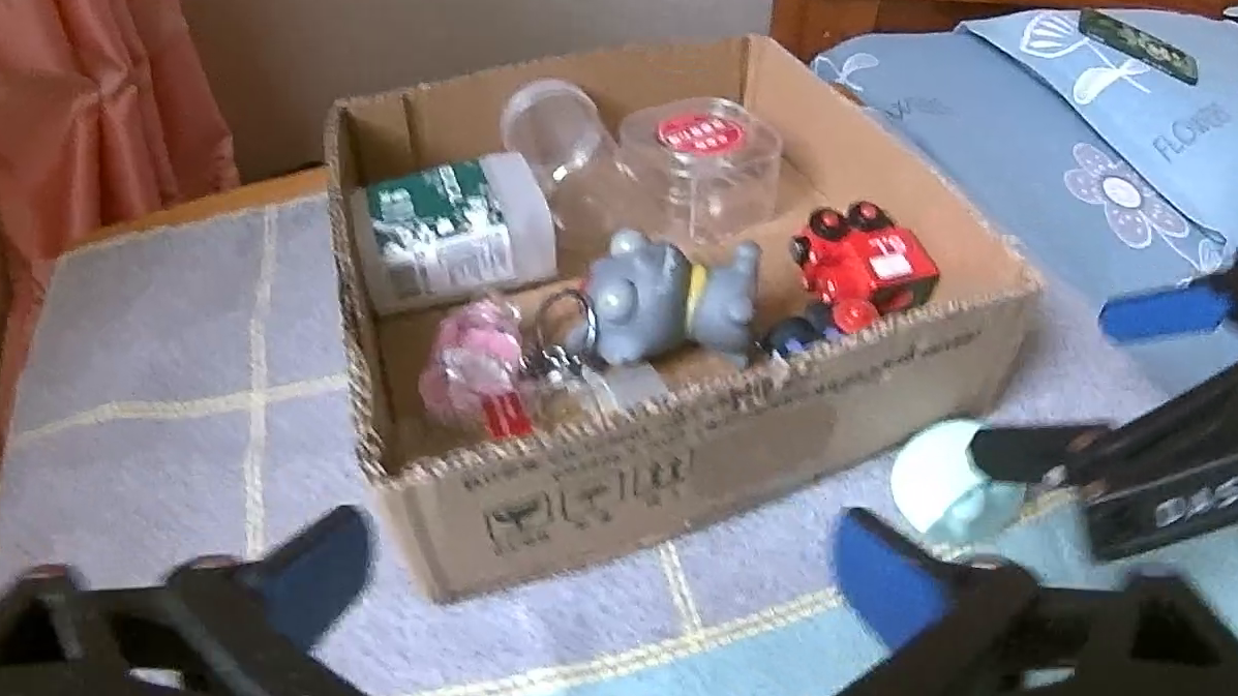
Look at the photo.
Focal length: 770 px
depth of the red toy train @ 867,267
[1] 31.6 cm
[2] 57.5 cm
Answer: 1
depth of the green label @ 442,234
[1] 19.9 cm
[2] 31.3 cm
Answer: 2
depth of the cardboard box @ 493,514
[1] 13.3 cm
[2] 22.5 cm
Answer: 2
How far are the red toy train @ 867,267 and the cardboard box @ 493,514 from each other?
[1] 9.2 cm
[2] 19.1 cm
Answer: 2
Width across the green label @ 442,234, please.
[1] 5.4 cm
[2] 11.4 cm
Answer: 1
